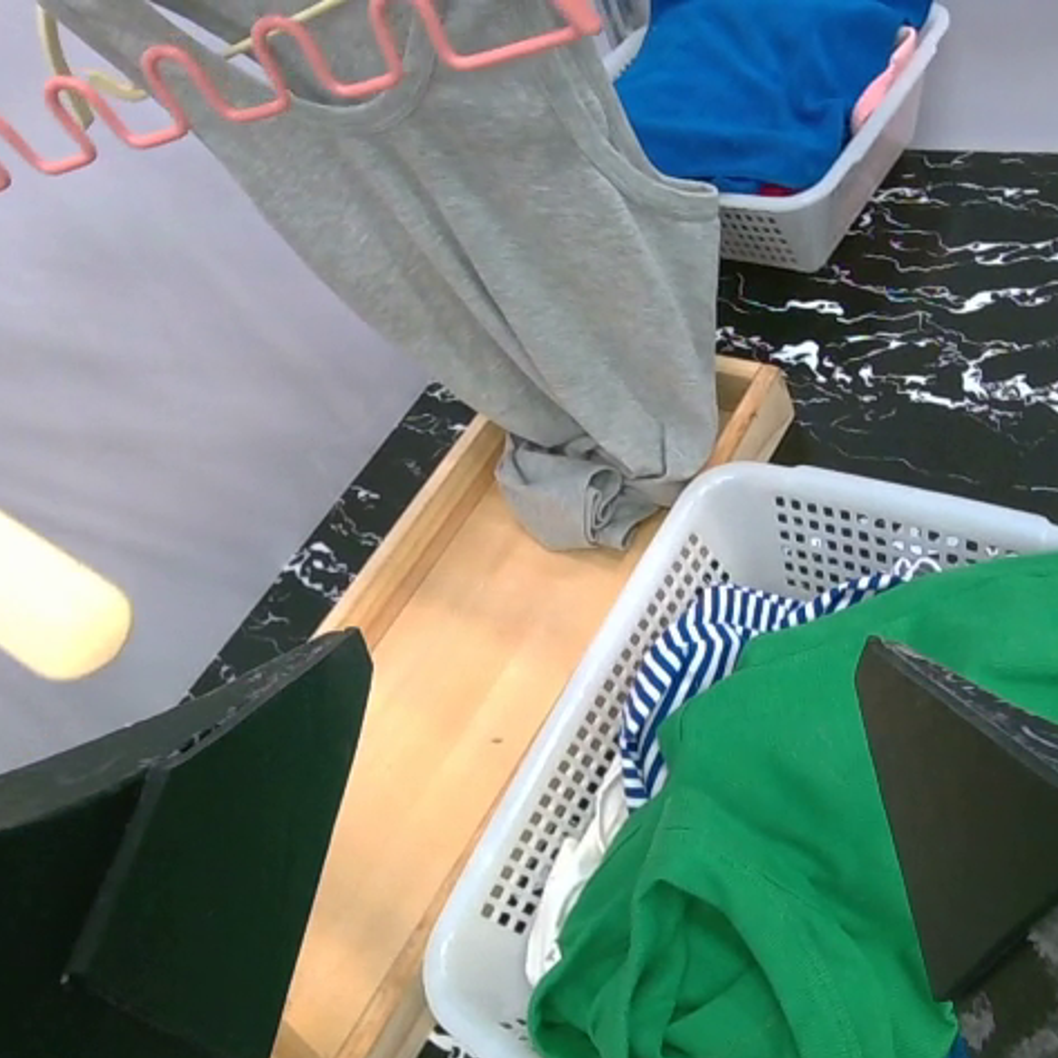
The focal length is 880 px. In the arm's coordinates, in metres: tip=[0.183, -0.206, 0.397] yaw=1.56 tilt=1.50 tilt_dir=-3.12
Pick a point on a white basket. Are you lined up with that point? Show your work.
White basket: pixel (799, 531)
Where the gripper would land if lowered vertically: (843, 954)
Gap right in the picture ≈ -0.001 m
Gap up in the picture ≈ 0.250 m
Picture right, in the arm's axes = (cos(yaw), sin(yaw)) = (cos(1.56), sin(1.56)) = (0.011, 1.000)
Picture up, in the arm's axes = (-sin(yaw), cos(yaw)) = (-1.000, 0.011)
Move = gap right · picture right + gap up · picture up = -0.001 · (0.011, 1.000) + 0.250 · (-1.000, 0.011) = (-0.250, 0.002) m
New position = tip + move = (0.183, -0.206) + (-0.250, 0.002) = (-0.067, -0.204) m
Length of the move = √((-0.250)² + 0.002²) = 0.250 m
Lined up (within 0.02 m)? 0.250 ≥ 0.02, so no
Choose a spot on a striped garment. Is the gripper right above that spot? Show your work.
Striped garment: pixel (694, 654)
Where the gripper would land if lowered vertically: (843, 954)
Gap right in the picture ≈ -0.059 m
Gap up in the picture ≈ 0.151 m
Picture right, in the arm's axes = (cos(yaw), sin(yaw)) = (cos(1.56), sin(1.56)) = (0.011, 1.000)
Picture up, in the arm's axes = (-sin(yaw), cos(yaw)) = (-1.000, 0.011)
Move = gap right · picture right + gap up · picture up = -0.059 · (0.011, 1.000) + 0.151 · (-1.000, 0.011) = (-0.152, -0.057) m
New position = tip + move = (0.183, -0.206) + (-0.152, -0.057) = (0.031, -0.263) m
Length of the move = √((-0.152)² + (-0.057)²) = 0.162 m
Lined up (within 0.02 m)? 0.162 ≥ 0.02, so no
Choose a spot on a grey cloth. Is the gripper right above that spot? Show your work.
Grey cloth: pixel (490, 218)
Where the gripper would land if lowered vertically: (843, 954)
Gap right in the picture ≈ -0.127 m
Gap up in the picture ≈ 0.371 m
Picture right, in the arm's axes = (cos(yaw), sin(yaw)) = (cos(1.56), sin(1.56)) = (0.011, 1.000)
Picture up, in the arm's axes = (-sin(yaw), cos(yaw)) = (-1.000, 0.011)
Move = gap right · picture right + gap up · picture up = -0.127 · (0.011, 1.000) + 0.371 · (-1.000, 0.011) = (-0.372, -0.123) m
New position = tip + move = (0.183, -0.206) + (-0.372, -0.123) = (-0.189, -0.329) m
Length of the move = √((-0.372)² + (-0.123)²) = 0.392 m
Lined up (within 0.02 m)? 0.392 ≥ 0.02, so no
